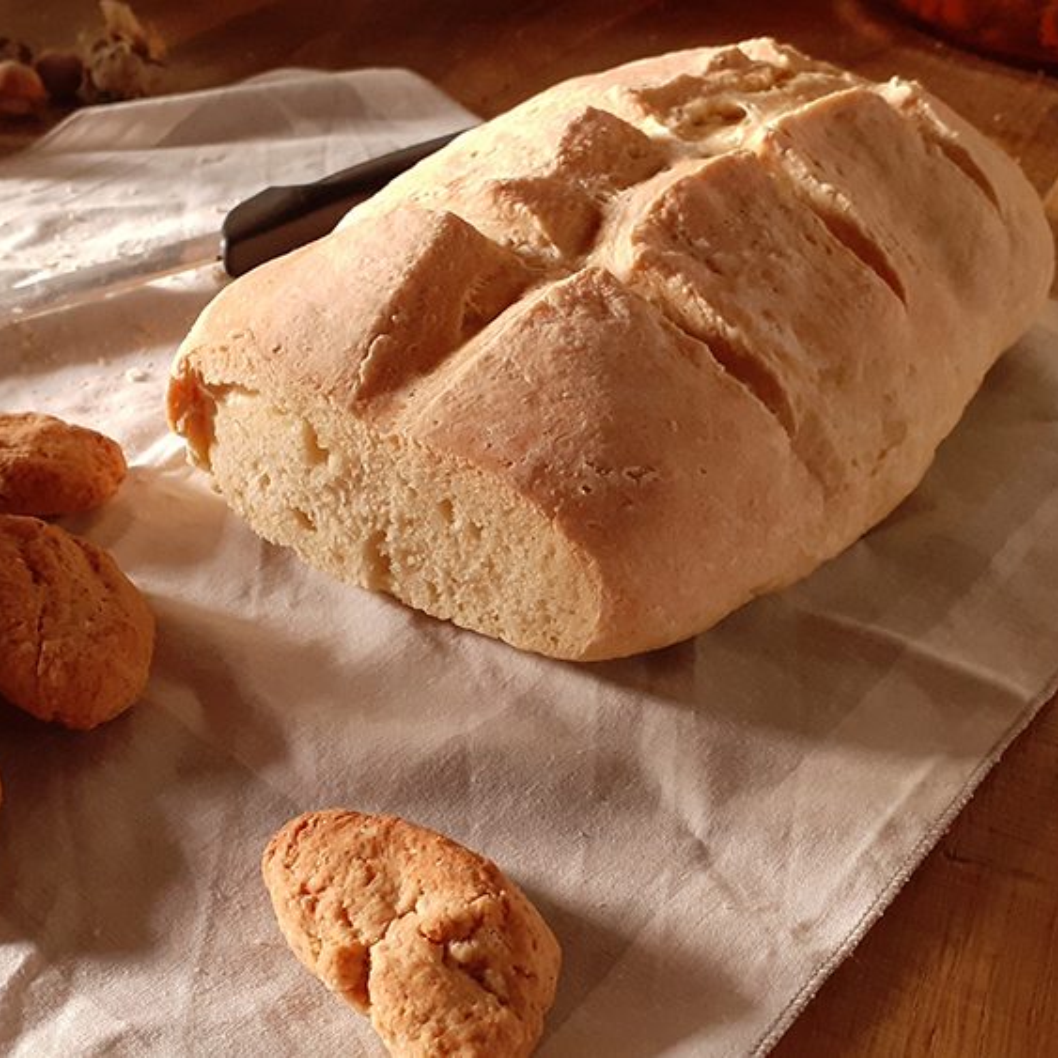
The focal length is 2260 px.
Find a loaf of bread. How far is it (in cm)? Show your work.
Pixel: (626, 348)
Edge pixels: (213, 476), (1040, 213)
Span in the image = √((1040 - 213)² + (476 - 213)²) = 868 px
Real span ≈ 23.0 cm
Depth = focal length × real span / span in the image = 2260 × 23.0 / 868 = 59.9 cm
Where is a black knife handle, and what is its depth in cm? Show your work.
Pixel: (309, 207)
Edge pixels: (224, 250), (459, 134)
Span in the image = √((459 - 224)² + (250 - 134)²) = 262 px
Real span ≈ 8.7 cm
Depth = focal length × real span / span in the image = 2260 × 8.7 / 262 = 75.0 cm
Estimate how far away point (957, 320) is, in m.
0.65
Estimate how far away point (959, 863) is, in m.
0.55
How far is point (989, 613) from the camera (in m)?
0.62
